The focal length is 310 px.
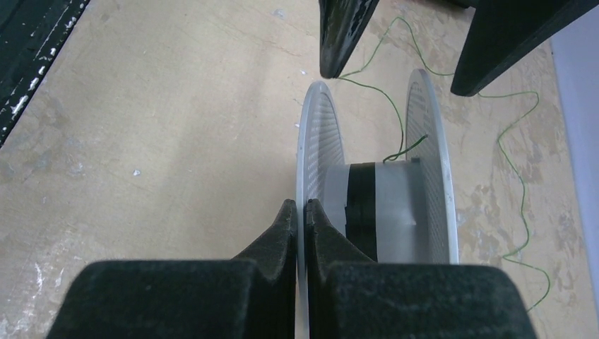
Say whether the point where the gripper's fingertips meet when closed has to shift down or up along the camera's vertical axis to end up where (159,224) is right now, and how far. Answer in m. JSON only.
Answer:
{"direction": "down", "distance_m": 0.028}

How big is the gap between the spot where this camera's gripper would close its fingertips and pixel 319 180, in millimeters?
34

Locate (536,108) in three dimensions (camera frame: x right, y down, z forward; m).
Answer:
(0.394, -0.113, 0.516)

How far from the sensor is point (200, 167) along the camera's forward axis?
0.29 meters

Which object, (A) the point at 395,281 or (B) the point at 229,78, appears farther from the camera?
(B) the point at 229,78

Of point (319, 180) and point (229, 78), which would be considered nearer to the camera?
point (319, 180)

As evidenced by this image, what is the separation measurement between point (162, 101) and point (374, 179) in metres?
0.22

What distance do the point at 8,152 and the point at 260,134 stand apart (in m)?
0.20

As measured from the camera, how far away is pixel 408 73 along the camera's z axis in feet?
1.41

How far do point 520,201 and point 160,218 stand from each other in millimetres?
463

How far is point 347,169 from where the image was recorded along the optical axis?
21.2 cm

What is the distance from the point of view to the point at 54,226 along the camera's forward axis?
0.773 feet

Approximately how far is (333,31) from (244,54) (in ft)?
0.81

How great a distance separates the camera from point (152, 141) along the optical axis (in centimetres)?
28.0

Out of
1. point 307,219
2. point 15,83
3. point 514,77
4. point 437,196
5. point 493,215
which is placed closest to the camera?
point 307,219

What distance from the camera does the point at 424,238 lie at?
0.16 meters

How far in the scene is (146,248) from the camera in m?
0.25

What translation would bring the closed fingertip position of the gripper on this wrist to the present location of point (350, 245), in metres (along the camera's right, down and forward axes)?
(0.015, 0.005, -0.060)

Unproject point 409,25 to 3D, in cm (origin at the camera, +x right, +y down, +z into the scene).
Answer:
(15.8, -22.7, 46.1)

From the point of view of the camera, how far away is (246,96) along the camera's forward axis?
12.92 inches

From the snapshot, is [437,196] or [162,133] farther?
[162,133]

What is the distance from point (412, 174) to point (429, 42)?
37.5cm

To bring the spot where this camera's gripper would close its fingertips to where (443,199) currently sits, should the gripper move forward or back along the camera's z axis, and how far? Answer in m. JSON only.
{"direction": "back", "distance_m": 0.024}

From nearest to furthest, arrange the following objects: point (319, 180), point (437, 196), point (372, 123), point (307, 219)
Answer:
point (307, 219)
point (437, 196)
point (319, 180)
point (372, 123)

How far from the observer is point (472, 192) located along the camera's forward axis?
1.325ft

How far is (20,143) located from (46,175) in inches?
1.32

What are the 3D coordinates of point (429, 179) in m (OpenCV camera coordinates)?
(0.062, 0.002, 0.154)
